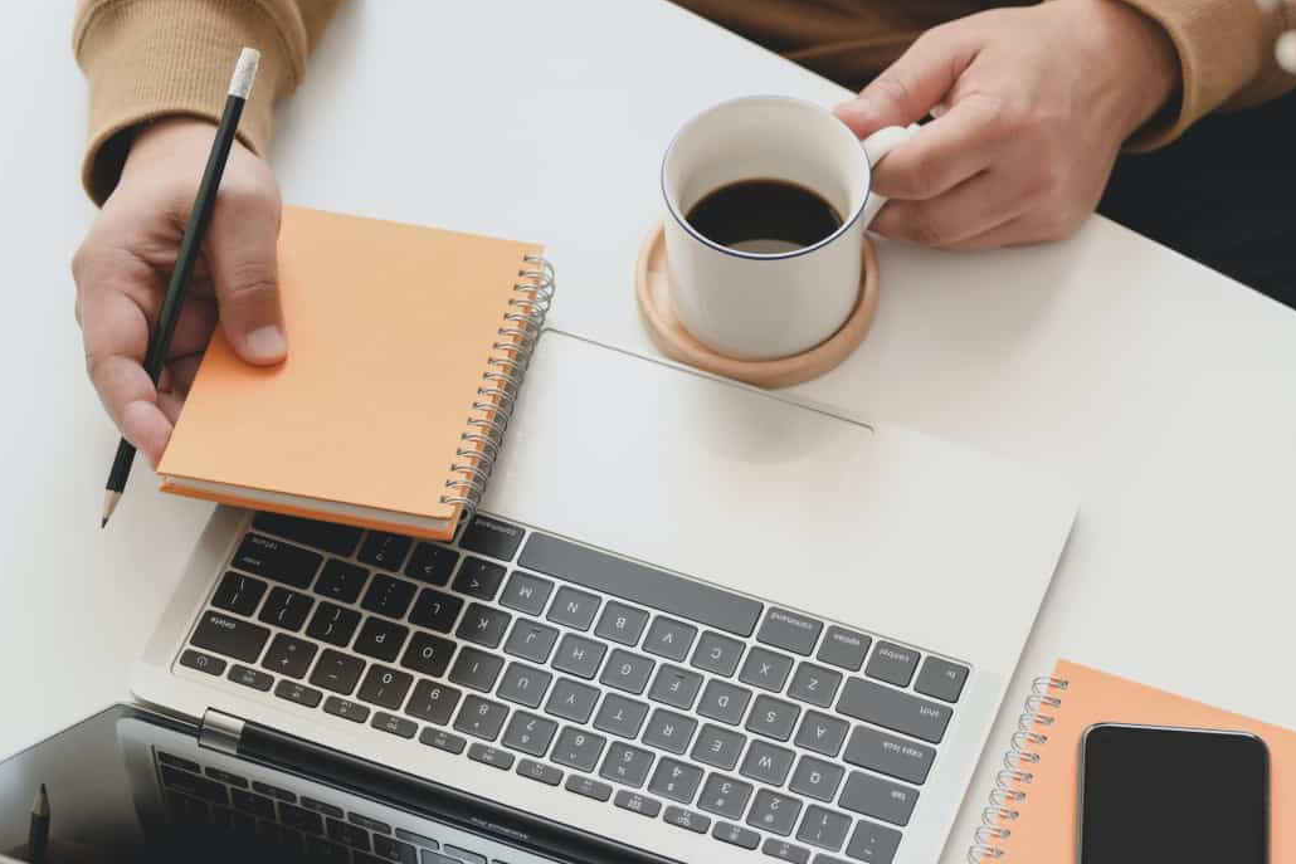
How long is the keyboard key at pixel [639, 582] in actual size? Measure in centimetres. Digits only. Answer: 8.9
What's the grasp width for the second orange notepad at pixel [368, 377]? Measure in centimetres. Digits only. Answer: 11.9
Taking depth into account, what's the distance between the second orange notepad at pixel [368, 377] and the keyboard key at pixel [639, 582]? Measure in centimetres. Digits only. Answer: 12.8
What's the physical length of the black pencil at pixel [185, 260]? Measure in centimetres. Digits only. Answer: 18.7
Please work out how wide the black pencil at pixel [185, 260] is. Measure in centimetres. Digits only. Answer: 0.8
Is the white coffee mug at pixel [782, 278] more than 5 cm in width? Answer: yes
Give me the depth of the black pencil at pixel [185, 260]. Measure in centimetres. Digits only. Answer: 79.5
